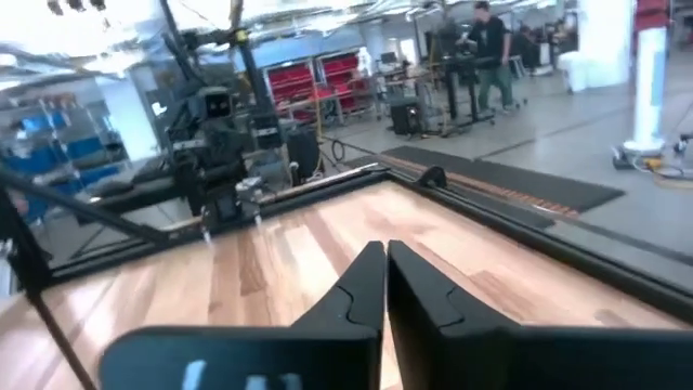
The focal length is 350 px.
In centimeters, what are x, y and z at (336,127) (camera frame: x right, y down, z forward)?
(-19.3, -98.5, 490.4)

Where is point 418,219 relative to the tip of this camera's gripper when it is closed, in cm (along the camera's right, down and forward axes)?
(10.4, 1.7, 48.4)

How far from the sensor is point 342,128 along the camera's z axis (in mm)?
4933

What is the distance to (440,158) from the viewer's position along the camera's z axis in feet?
13.500

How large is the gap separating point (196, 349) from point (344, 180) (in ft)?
2.731

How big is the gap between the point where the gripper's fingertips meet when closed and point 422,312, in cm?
4.2

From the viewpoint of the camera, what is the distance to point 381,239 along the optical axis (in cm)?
54.9

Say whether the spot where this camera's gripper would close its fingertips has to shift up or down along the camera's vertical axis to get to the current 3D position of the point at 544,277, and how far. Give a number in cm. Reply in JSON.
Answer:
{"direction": "down", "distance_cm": 6.8}

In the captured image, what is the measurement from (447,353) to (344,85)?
16.348 ft

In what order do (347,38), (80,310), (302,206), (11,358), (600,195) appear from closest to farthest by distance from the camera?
(11,358) < (80,310) < (302,206) < (600,195) < (347,38)

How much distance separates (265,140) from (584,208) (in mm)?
2383

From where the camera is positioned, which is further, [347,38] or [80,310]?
[347,38]

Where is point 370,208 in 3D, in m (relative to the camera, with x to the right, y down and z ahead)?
(0.040, 0.020, 0.686)

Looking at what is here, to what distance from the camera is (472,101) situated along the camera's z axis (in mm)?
4916

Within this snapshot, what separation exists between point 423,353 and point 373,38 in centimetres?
510.9

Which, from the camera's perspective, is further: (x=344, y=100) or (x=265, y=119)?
(x=344, y=100)

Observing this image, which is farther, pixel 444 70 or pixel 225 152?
pixel 444 70

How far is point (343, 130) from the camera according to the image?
4.946m

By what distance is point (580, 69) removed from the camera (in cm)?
459.5

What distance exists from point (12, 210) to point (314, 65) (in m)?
4.395

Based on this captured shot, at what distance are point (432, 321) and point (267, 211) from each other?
732mm

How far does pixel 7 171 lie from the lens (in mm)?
603

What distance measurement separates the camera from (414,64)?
4.799 m

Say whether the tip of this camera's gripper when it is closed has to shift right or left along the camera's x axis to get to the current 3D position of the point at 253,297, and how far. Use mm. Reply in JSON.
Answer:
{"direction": "left", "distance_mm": 140}

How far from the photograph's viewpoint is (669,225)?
1.909 metres

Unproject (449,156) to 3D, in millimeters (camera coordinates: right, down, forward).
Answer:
(1172, -489, 4133)

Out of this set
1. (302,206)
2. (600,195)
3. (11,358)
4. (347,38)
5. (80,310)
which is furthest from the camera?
(347,38)
